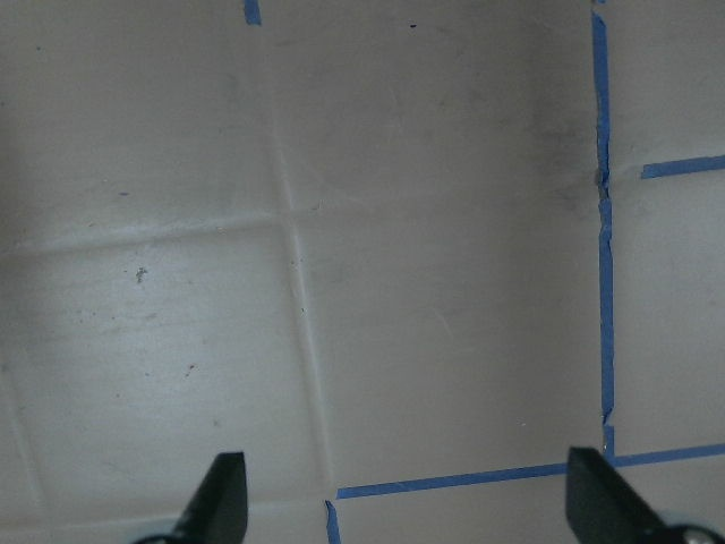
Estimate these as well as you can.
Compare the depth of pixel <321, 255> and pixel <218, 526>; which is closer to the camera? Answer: pixel <218, 526>
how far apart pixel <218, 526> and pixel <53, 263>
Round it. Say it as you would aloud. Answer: thirty-six centimetres
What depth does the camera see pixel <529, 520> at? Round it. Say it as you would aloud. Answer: forty-six centimetres
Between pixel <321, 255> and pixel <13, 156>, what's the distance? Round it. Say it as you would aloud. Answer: twenty-four centimetres
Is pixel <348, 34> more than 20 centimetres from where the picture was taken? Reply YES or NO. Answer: YES
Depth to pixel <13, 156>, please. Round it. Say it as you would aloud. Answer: thirty-nine centimetres
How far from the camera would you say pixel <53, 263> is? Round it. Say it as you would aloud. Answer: forty-one centimetres
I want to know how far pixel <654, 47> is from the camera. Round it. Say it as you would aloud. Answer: thirty-seven centimetres
